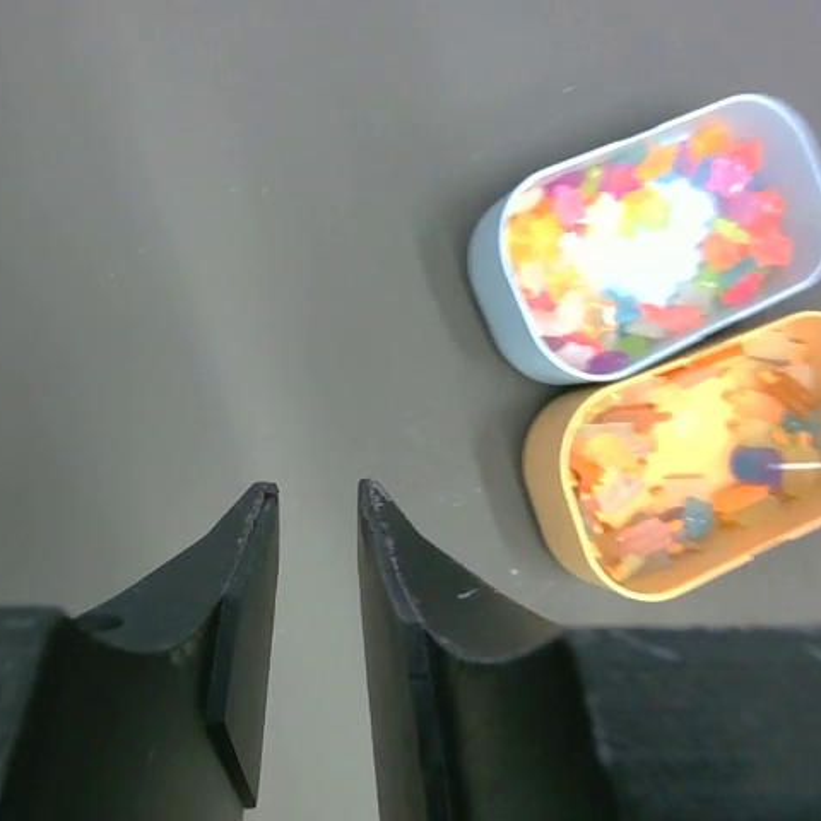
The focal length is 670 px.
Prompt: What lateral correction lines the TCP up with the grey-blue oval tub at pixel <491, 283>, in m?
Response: 0.082 to the right

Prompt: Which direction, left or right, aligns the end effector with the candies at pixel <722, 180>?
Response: right

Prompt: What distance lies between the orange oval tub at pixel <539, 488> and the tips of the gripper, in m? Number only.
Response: 0.204

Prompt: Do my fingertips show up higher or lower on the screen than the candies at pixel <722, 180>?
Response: lower

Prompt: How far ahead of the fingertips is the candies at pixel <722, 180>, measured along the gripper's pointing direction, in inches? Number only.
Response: 9.7

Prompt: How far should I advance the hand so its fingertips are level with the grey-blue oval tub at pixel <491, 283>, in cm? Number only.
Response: 16.7

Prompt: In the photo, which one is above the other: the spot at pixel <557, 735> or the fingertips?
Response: the fingertips

